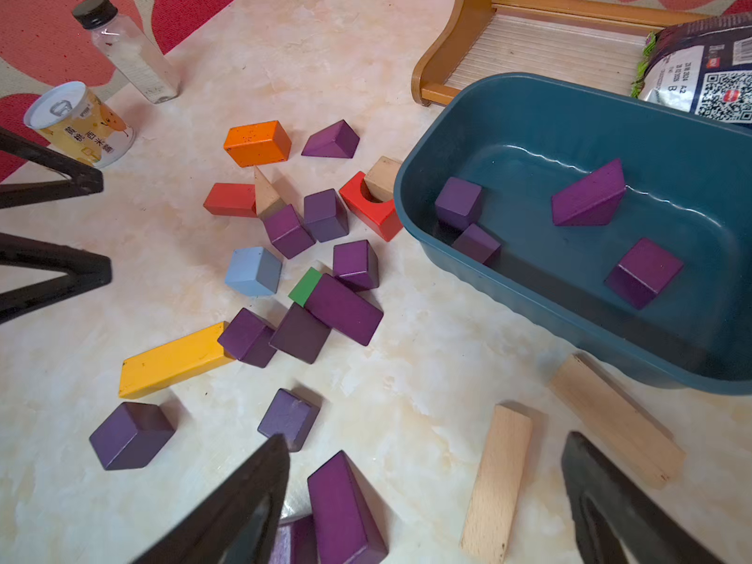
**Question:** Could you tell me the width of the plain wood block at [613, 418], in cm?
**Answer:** about 2.8 cm

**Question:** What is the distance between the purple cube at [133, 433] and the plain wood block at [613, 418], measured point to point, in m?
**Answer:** about 0.319 m

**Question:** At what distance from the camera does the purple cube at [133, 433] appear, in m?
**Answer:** about 0.221 m

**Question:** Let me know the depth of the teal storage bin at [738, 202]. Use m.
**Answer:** about 0.222 m

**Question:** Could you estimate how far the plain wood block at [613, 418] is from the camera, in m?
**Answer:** about 0.191 m

